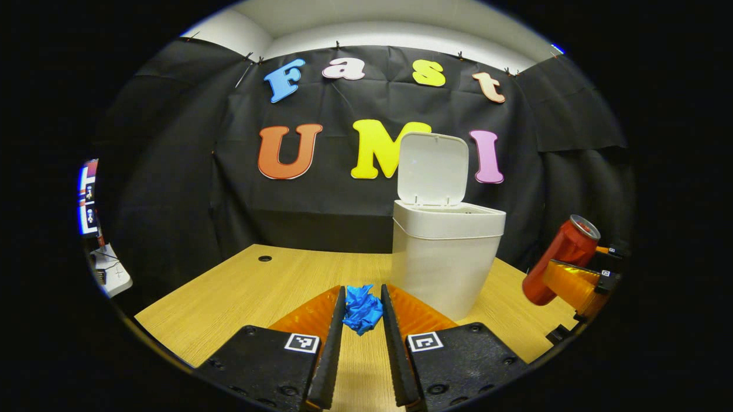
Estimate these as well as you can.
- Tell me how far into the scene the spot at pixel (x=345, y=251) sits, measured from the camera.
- 75.0 centimeters
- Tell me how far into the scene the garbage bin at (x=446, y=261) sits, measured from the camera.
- 25.3 centimeters
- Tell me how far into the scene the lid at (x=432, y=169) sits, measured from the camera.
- 41.6 centimeters
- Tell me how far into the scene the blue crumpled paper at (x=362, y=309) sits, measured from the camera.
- 11.4 centimeters
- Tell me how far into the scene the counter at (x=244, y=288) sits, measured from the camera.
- 37.0 centimeters
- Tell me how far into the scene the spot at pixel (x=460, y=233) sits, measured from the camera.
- 24.5 centimeters
